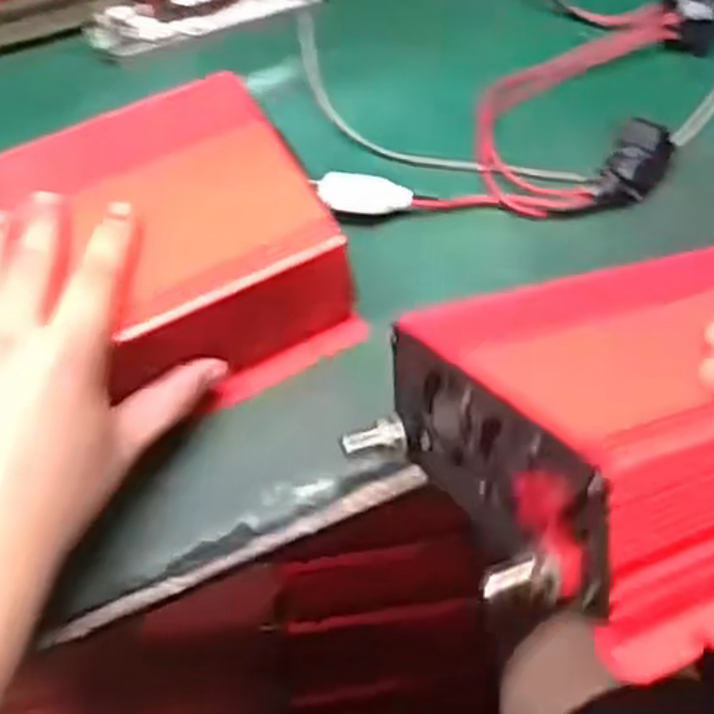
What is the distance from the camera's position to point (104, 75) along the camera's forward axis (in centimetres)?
62.6

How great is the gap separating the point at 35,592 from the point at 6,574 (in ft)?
0.046

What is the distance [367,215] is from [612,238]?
142 mm

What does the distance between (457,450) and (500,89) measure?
30.7 cm

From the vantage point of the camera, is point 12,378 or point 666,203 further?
point 666,203

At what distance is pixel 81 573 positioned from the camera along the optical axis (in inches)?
18.21

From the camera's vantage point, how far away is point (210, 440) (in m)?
0.492

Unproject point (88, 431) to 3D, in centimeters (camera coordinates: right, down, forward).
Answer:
(-10.9, 2.8, 42.7)

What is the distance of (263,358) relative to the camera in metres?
0.493

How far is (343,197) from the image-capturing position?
537 millimetres

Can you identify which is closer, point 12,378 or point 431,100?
point 12,378

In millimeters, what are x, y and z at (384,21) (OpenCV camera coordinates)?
(20, -243, 666)

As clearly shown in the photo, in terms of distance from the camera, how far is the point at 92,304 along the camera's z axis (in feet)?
1.448

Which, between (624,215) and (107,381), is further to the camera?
(624,215)

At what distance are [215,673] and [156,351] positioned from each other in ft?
2.613

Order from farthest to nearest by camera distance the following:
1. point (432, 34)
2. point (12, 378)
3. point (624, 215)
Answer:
point (432, 34) → point (624, 215) → point (12, 378)

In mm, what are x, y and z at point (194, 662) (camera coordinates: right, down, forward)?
(-172, 336, 1167)

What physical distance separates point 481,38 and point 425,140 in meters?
0.088

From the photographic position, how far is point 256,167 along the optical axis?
498 mm

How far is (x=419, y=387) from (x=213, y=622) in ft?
2.861

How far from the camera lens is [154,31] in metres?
0.623

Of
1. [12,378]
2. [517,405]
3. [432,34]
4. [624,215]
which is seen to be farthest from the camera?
[432,34]

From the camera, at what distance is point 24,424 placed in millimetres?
407
